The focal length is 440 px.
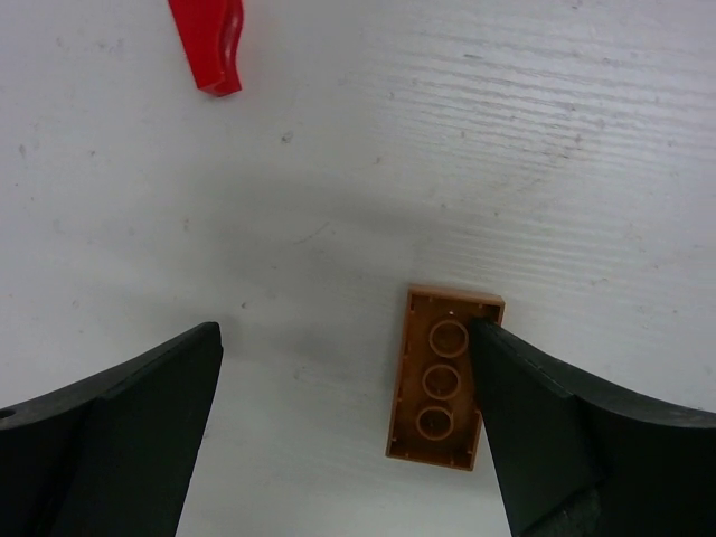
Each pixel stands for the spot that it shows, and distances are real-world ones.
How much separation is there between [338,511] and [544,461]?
0.402 feet

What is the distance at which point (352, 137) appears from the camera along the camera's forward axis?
15.0 centimetres

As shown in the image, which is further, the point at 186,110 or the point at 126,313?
the point at 126,313

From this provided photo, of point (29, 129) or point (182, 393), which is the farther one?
point (29, 129)

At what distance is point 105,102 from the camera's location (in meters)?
0.16

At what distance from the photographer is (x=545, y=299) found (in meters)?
0.15

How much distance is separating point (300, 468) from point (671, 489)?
150 millimetres

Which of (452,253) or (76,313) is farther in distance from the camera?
(76,313)

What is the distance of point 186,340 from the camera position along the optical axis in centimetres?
12.1

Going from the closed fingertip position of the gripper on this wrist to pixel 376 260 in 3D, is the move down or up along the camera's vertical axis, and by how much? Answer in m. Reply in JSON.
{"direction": "up", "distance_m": 0.023}

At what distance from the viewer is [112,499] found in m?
0.08

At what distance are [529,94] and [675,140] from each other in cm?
4.8

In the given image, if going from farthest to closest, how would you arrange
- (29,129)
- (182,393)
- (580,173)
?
(29,129)
(580,173)
(182,393)

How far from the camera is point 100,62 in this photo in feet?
0.51

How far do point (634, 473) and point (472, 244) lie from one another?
10.1 cm

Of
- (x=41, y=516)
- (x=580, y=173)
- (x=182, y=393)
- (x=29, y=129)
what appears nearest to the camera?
(x=41, y=516)

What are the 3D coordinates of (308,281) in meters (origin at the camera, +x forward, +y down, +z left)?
(0.163, 0.004, 0.019)

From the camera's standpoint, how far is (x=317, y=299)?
0.16 m

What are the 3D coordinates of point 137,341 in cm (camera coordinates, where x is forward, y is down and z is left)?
(17.8, 2.8, 9.0)

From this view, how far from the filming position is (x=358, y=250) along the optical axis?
15.8 centimetres

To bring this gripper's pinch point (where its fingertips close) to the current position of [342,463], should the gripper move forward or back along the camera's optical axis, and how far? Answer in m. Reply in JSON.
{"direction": "forward", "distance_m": 0.029}

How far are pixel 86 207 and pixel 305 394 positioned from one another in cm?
11.1

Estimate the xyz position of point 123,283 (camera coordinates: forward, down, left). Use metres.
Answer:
(0.173, 0.005, 0.093)

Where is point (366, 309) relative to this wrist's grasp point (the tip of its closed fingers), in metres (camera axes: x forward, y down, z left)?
(0.013, -0.005, -0.007)

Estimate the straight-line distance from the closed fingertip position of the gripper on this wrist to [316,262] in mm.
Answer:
28

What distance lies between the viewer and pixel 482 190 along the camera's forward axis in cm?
14.8

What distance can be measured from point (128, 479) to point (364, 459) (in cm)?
10.5
